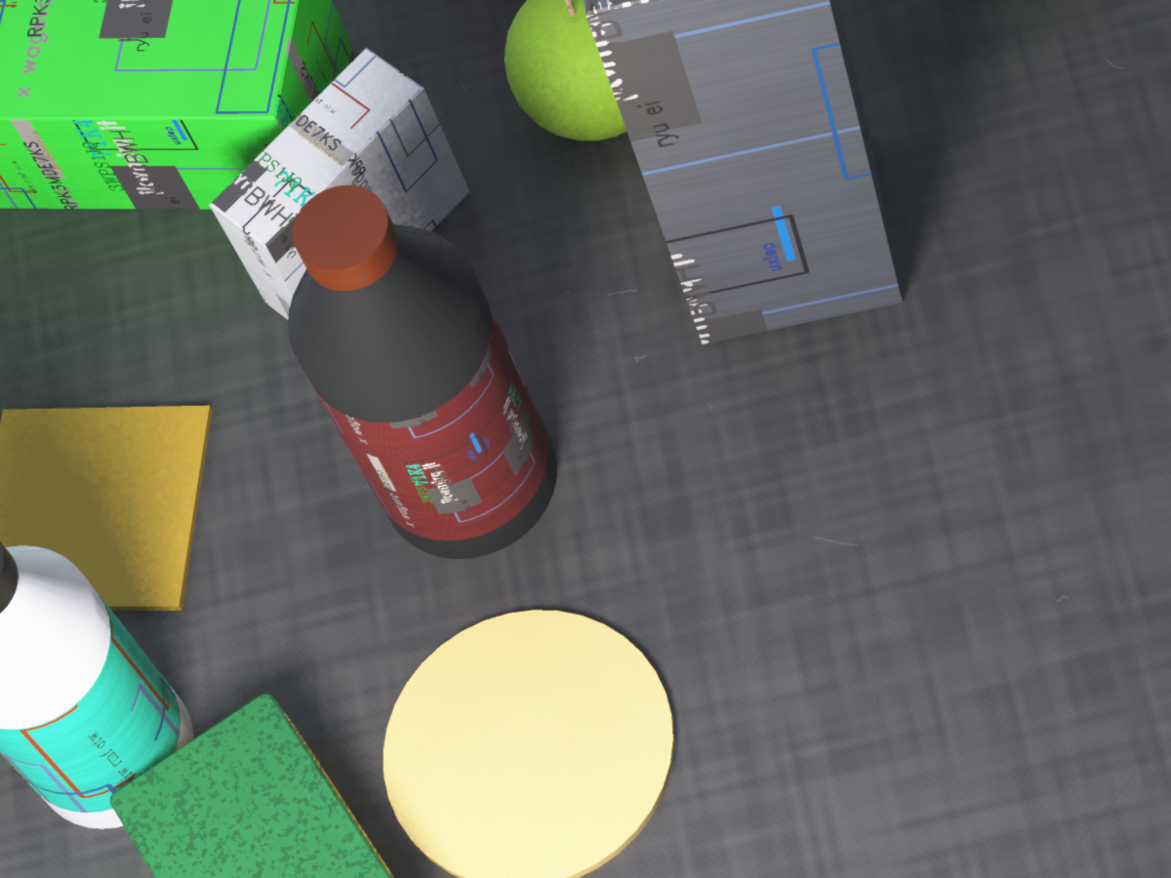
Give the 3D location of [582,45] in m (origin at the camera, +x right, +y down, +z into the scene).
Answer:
(-0.001, -0.138, 1.182)

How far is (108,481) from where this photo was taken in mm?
1198

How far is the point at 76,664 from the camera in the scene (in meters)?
1.051

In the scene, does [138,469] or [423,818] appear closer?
[423,818]

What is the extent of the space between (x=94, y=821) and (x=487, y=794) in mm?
135

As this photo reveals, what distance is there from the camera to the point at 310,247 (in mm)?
1024

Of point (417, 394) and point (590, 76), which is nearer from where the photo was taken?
point (417, 394)

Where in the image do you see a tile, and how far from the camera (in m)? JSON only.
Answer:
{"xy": [107, 495], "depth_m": 1.195}

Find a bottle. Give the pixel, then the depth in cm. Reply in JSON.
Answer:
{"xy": [418, 378], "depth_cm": 105.3}

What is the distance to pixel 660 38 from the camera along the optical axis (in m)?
1.016

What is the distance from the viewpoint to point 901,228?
1184mm

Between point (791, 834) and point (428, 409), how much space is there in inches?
7.13

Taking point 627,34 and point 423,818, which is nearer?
point 627,34

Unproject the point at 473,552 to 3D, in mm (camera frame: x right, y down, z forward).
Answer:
(-38, 39, 1154)

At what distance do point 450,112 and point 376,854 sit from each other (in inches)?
12.05

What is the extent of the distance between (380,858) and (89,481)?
20.0cm

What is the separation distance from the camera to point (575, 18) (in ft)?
3.889

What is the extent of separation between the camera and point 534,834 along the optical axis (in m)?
1.102

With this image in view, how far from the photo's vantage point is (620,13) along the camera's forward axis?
100.2 cm
